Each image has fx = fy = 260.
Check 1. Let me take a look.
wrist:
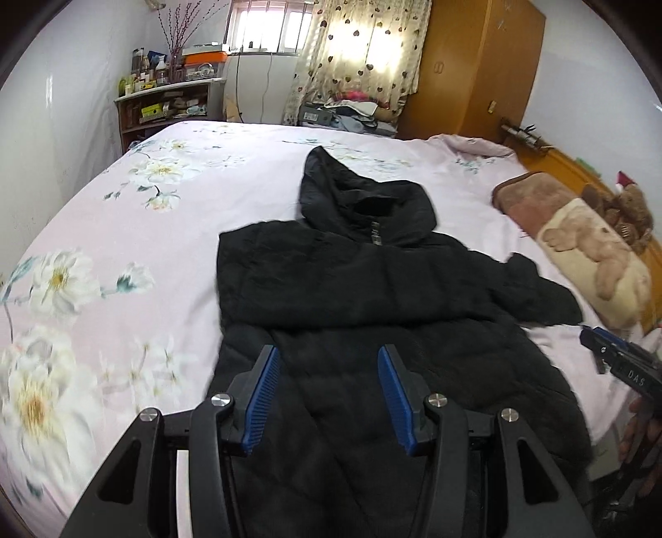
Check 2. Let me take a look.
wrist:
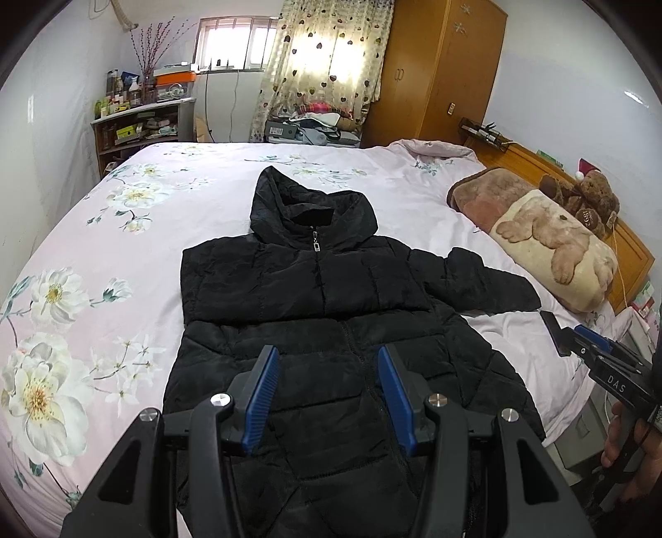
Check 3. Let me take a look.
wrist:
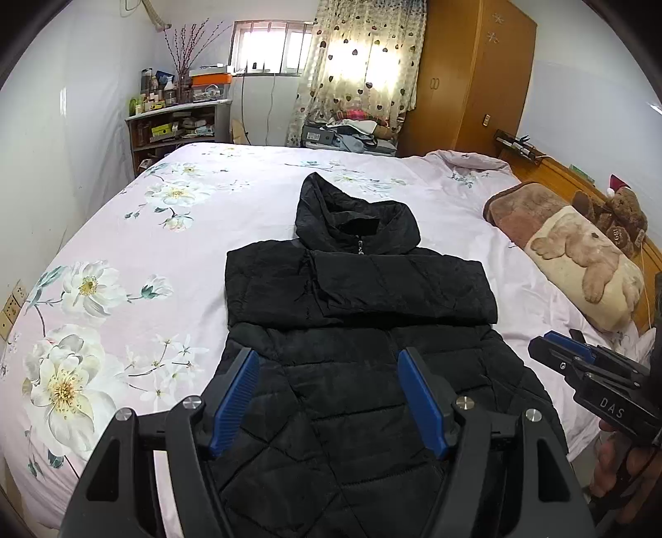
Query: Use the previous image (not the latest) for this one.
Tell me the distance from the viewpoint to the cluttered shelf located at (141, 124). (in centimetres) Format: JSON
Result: {"value_cm": 112.9}
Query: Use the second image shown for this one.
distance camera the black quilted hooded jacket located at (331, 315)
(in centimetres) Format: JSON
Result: {"value_cm": 36.9}
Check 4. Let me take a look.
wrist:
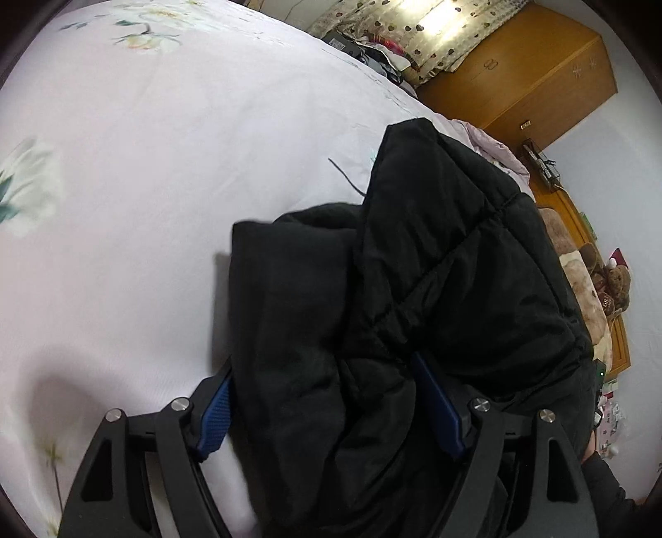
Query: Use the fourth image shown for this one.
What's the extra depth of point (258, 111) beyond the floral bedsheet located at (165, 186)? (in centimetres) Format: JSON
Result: {"value_cm": 6.8}
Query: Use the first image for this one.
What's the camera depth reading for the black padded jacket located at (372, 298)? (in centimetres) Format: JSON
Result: {"value_cm": 31.9}
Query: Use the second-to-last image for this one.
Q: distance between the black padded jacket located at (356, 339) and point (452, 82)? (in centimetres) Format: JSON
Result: {"value_cm": 171.7}
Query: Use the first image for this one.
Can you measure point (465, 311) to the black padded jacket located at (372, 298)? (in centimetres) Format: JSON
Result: {"value_cm": 15.1}
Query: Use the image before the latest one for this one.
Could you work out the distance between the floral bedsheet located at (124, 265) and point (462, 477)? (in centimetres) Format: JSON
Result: {"value_cm": 52.6}
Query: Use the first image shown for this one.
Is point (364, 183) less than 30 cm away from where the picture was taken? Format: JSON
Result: {"value": false}
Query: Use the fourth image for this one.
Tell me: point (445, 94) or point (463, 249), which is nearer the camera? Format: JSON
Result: {"value": "point (463, 249)"}
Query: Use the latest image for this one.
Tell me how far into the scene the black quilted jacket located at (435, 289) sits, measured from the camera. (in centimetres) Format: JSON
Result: {"value_cm": 10.0}
